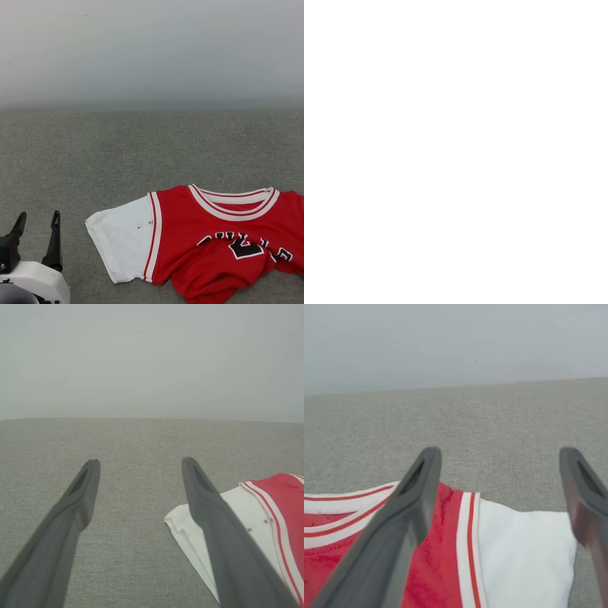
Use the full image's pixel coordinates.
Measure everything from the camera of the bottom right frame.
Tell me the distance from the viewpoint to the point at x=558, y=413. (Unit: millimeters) 365 mm
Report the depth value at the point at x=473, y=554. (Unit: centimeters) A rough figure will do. 23 cm
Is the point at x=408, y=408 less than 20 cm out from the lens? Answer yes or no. no
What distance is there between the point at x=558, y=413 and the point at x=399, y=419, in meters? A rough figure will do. 0.21 m
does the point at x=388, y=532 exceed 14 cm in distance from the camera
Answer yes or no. no
